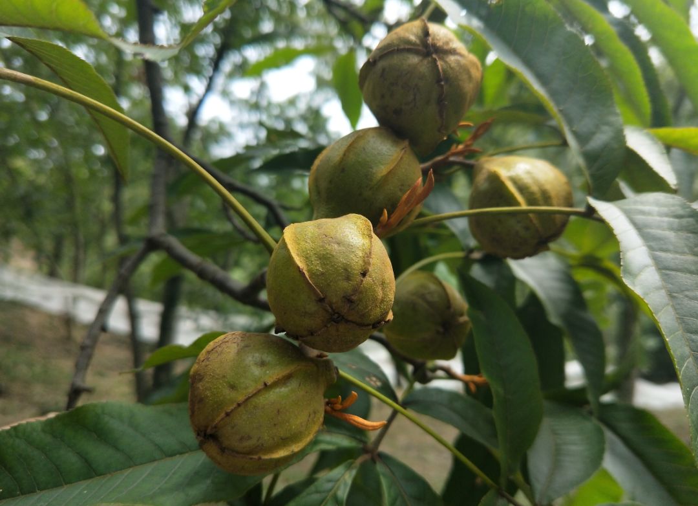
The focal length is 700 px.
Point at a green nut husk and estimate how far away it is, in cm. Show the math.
Location: (256, 400)
Opposite edges: (204, 452), (302, 354)
Size in pixels = √((302 − 204)² + (452 − 354)²) = 139 px
Real size ≈ 3.4 cm
Depth = focal length × real size / size in pixels = 700 × 3.4 / 139 = 17.1 cm
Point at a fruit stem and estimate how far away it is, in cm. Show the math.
Location: (506, 211)
Opposite edges: (410, 225), (600, 218)
Size in pixels = √((600 − 410)² + (225 − 218)²) = 190 px
Real size ≈ 5.6 cm
Depth = focal length × real size / size in pixels = 700 × 5.6 / 190 = 20.6 cm
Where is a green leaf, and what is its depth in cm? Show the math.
Location: (506, 371)
Opposite edges: (483, 285), (517, 469)
Size in pixels = √((517 − 483)² + (469 − 285)²) = 187 px
Real size ≈ 5.9 cm
Depth = focal length × real size / size in pixels = 700 × 5.9 / 187 = 22.1 cm
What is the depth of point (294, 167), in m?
0.304
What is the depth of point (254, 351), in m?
0.174
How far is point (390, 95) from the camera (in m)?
0.211
